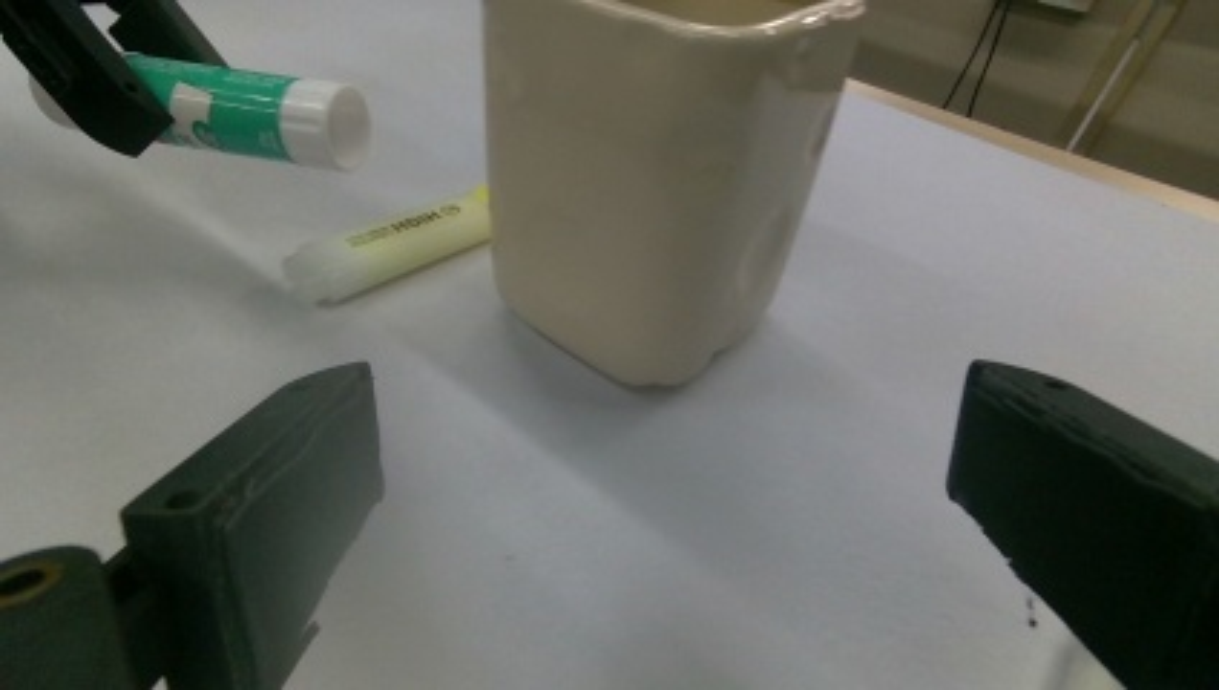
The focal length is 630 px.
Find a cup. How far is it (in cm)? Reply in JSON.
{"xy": [654, 173], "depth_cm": 14.3}
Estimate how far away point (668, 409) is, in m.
0.193
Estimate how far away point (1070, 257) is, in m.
0.285
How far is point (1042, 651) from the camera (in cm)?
14.6
